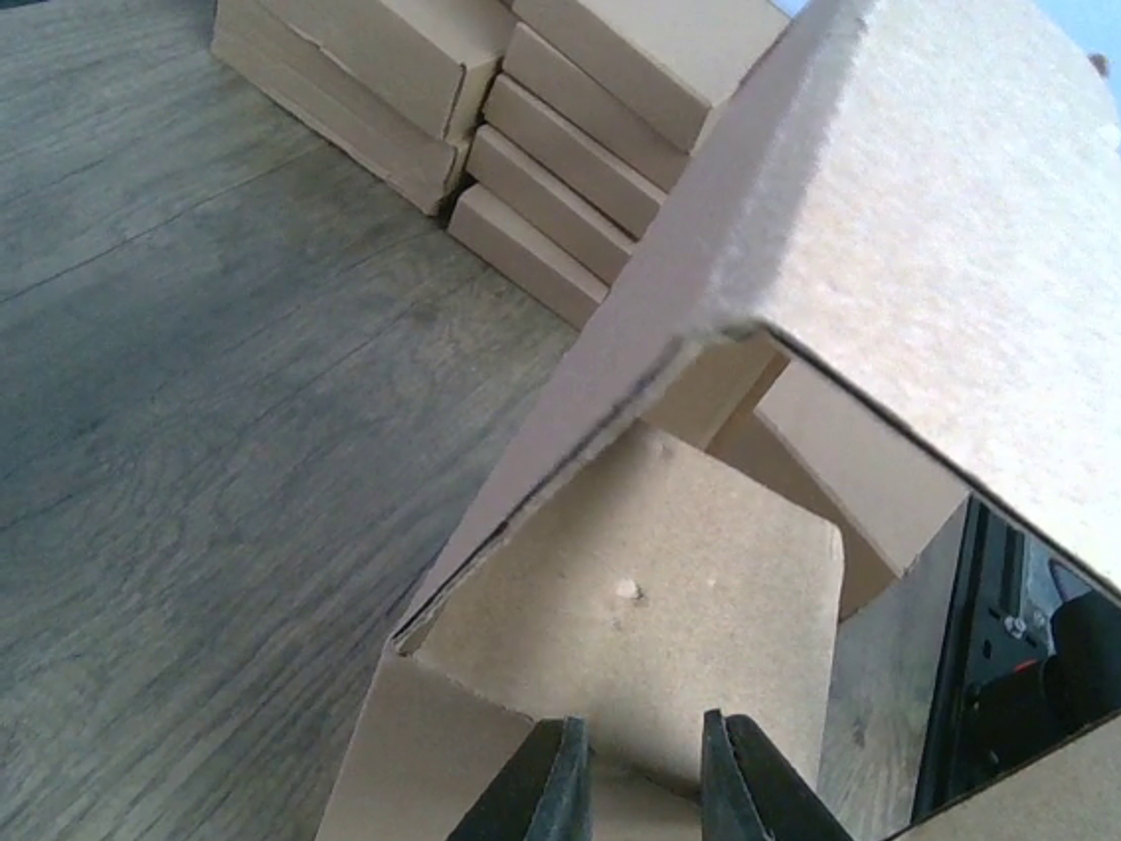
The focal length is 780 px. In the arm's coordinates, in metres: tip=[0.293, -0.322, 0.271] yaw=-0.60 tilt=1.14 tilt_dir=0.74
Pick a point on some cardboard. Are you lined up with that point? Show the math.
Cardboard: at (621, 192)
Where the gripper would land, going straight down: (599, 794)
Gap right in the image ≈ 0.069 m
Gap up in the image ≈ 0.404 m
Image right, in the arm's axes = (cos(yaw), sin(yaw)) = (cos(-0.60), sin(-0.60)) = (0.825, -0.565)
Image up, in the arm's axes = (-sin(yaw), cos(yaw)) = (0.565, 0.825)
Move = gap right × image right + gap up × image up = 0.069 × (0.825, -0.565) + 0.404 × (0.565, 0.825) = (0.285, 0.294) m
Target = tip + move = (0.293, -0.322) + (0.285, 0.294) = (0.578, -0.028) m
Length of the move = √(0.285² + 0.294²) = 0.409 m
Lined up (within 0.02 m)? 0.409 ≥ 0.02, so no
